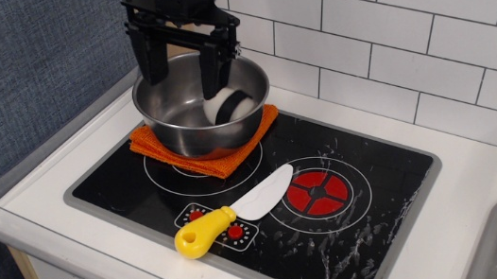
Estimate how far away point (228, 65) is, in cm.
46.2
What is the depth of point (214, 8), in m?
0.442
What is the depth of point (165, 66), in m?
0.492
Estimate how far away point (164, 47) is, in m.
0.483
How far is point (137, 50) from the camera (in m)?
0.463
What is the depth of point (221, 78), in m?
0.470
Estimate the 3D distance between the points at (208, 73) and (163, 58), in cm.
6.3
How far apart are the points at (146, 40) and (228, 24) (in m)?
0.077
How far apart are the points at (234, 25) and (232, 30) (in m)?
0.007
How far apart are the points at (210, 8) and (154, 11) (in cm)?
4.2
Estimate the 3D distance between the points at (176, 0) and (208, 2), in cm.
3.6
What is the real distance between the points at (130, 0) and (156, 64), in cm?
5.4
